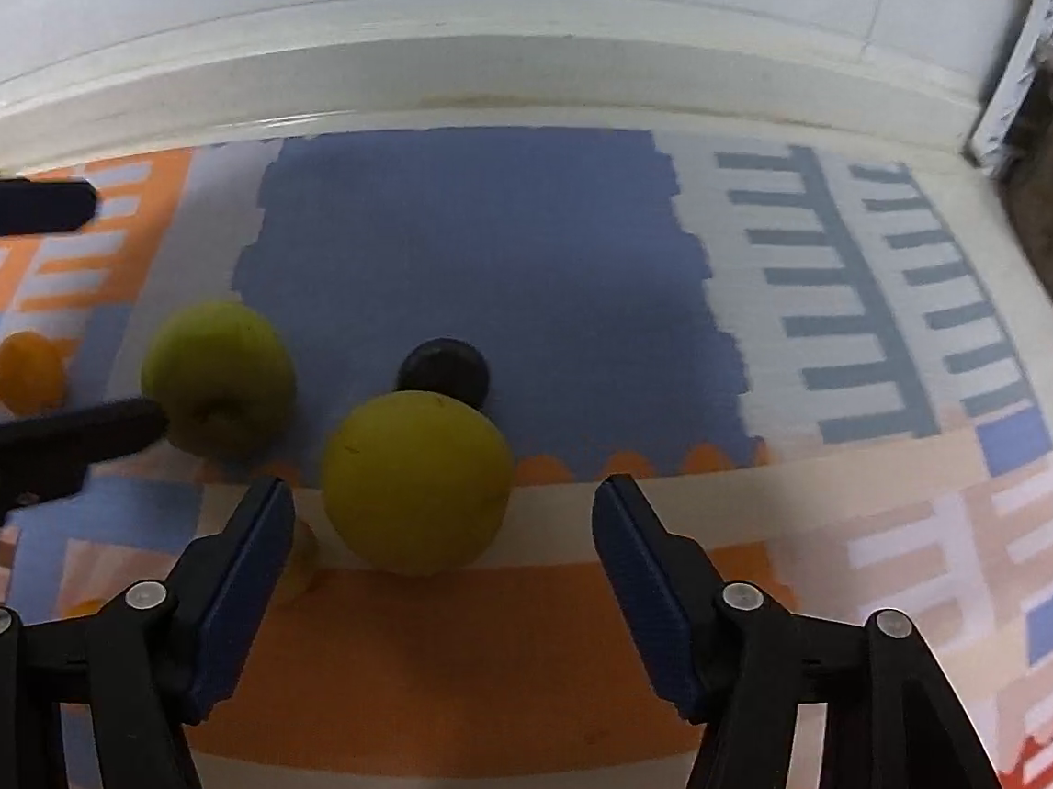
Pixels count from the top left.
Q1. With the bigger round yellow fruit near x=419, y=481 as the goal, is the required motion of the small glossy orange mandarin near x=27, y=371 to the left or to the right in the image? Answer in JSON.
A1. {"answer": "right"}

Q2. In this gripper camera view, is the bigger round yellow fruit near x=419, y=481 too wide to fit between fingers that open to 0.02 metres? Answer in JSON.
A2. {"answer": true}

